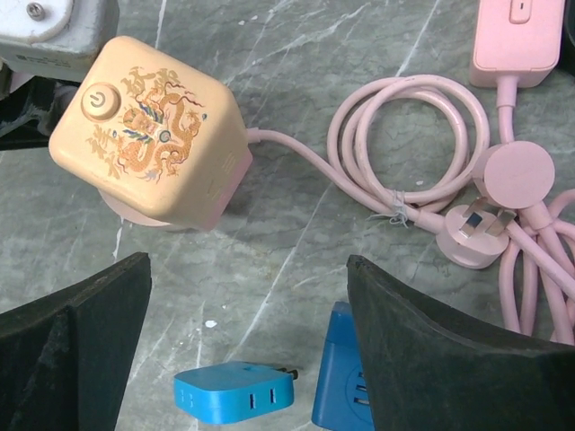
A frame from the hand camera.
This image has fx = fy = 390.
(1) Would you say the small blue plug at (234, 391) lies more than 300 millimeters from where the camera is?
[a] Yes
[b] No
Solution: b
(2) More than 300 millimeters between the camera and the cream cube socket at (148, 135)?
[a] No
[b] Yes
Solution: a
(3) Find the distance between the small blue plug at (234, 391) and the cream cube socket at (148, 135).
[a] 133 millimeters
[b] 226 millimeters
[c] 383 millimeters
Solution: a
(4) Tell me whether the surface at (238, 48) is closer to the camera than the surface at (337, 368).
[a] Yes
[b] No
Solution: b
(5) So how far is the surface at (178, 339) from the surface at (194, 172)?
[a] 287 millimeters
[b] 172 millimeters
[c] 478 millimeters
[d] 103 millimeters
Solution: b
(6) The surface at (354, 384) to the surface at (238, 48), how far?
[a] 470 millimeters
[b] 906 millimeters
[c] 244 millimeters
Solution: c
